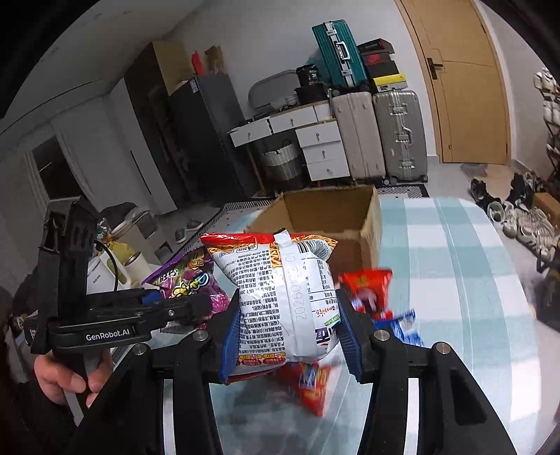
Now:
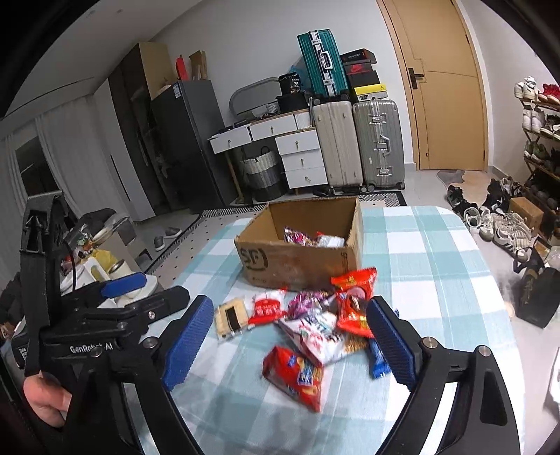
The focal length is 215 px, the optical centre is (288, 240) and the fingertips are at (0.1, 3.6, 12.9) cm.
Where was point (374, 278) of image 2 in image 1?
[389, 279]
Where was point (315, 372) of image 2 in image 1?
[319, 374]
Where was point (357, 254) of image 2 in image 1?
[373, 246]
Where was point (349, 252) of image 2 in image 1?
[362, 243]
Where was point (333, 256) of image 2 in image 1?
[346, 247]
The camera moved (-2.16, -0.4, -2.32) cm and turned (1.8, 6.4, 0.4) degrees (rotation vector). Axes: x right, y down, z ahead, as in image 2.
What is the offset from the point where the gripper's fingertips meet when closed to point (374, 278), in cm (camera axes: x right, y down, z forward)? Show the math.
Same point in image 1: (389, 279)
Lens distortion: too large to triangulate
Estimated depth ~ 31.2 cm
Right of the camera ~ 13.3 cm
Down from the camera ~ 5.9 cm
From the fingertips = (right, down, depth) - fingertips = (13.3, 5.9, 31.2) - (0.1, 3.6, 12.9) = (13.2, 2.3, 18.3) cm
Is that point where the fingertips would close? no
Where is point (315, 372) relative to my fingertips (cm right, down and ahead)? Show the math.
Same point in image 1: (319, 374)
Lens distortion: large, but it mostly cancels out here
Without the rotation = (319, 374) rotated by (-1.8, -6.4, -0.4) degrees = (296, 382)
Parallax in x = 296 - 315 = -19 px
Pixels from centre = 296 - 288 = 8 px
Depth = (focal length * move right - pixels from centre * move ahead) / parallax = (215 * (-2.16) - 8 * (-2.32)) / (-19) = (-464.4 - (-18.56)) / (-19) = -445.84 / (-19) = 23.5 cm
Right of the camera ~ 3.3 cm
Down from the camera ~ 16.9 cm
From the fingertips = (right, down, depth) - fingertips = (3.3, 16.9, 23.5) - (0.1, 3.6, 12.9) = (3.2, 13.3, 10.6) cm
Is that point where the fingertips would close? no
